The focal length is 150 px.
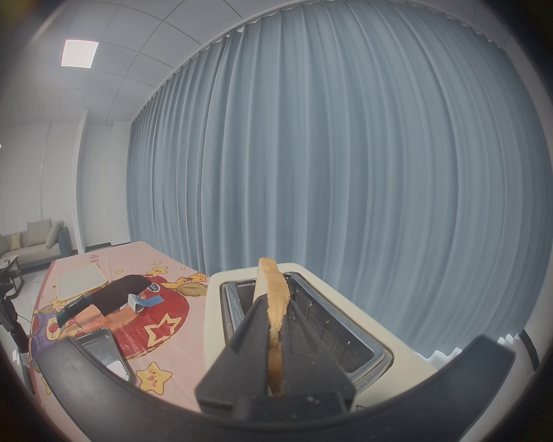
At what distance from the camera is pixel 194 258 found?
128.5cm

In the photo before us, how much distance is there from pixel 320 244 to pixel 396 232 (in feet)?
1.300

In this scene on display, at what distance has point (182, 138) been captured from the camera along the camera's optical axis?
120.8 centimetres

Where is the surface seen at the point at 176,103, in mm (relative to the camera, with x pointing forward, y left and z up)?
(1241, 1149, 1351)

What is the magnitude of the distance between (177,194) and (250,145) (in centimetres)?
96.0

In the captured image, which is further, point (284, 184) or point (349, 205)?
point (284, 184)

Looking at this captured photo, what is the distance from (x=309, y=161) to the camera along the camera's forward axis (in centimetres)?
73.0

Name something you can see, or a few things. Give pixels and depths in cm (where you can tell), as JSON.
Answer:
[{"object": "toaster", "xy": [323, 323]}, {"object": "bread", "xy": [273, 299], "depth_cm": 8.0}]

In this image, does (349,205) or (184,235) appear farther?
(184,235)

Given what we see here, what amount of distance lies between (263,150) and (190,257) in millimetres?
1174

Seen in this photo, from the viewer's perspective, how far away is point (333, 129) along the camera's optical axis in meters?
0.685

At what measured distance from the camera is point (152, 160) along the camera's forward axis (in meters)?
1.582

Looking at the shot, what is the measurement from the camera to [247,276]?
17.8 centimetres

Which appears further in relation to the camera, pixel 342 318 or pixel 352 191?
pixel 352 191

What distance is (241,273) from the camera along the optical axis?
0.182 meters

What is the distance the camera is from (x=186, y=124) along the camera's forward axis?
1185mm

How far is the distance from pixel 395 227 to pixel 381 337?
0.734 m

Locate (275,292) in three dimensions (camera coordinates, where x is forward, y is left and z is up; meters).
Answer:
(0.085, 0.000, -0.043)
